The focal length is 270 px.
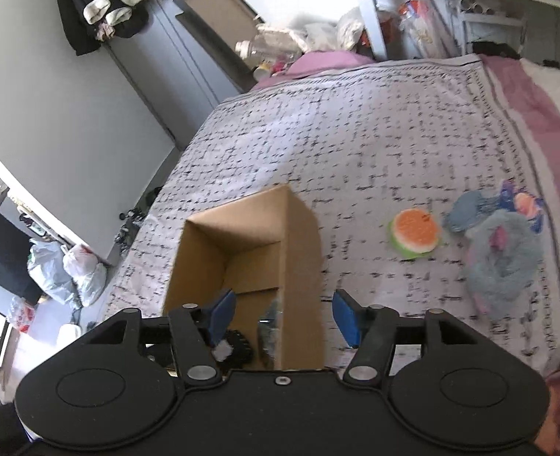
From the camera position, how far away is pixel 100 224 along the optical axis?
126.8 cm

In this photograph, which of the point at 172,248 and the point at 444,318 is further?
the point at 172,248

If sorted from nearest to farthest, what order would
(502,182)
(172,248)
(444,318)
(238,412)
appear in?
(238,412) < (444,318) < (502,182) < (172,248)

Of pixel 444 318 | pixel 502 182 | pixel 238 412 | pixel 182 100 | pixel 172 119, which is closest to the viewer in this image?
pixel 238 412

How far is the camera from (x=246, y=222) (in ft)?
1.114

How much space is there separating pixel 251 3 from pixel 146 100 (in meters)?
0.943

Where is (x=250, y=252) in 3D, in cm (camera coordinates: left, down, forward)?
(4.1, 3.4, 38.4)

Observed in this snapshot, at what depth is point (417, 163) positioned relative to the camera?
13.72 inches

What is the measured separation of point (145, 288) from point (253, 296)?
23.8 centimetres

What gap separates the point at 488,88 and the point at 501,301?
47.0 centimetres

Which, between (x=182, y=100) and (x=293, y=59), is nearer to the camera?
(x=293, y=59)

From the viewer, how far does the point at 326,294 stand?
303 mm

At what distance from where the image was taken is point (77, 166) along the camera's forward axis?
112.3 centimetres

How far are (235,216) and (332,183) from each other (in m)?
0.150

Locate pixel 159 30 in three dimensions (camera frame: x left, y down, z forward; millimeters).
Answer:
(621, -1012, 1038)

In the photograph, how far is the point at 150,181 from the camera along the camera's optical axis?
1576 millimetres

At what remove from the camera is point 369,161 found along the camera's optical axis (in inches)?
15.29

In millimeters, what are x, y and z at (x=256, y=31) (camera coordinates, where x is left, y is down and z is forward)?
(102, -820, 932)

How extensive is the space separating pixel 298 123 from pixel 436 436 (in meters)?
0.571

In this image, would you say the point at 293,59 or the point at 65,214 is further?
the point at 65,214

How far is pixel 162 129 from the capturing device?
163.1cm

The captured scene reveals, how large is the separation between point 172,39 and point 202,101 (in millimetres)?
416

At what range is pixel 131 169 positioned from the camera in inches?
57.09
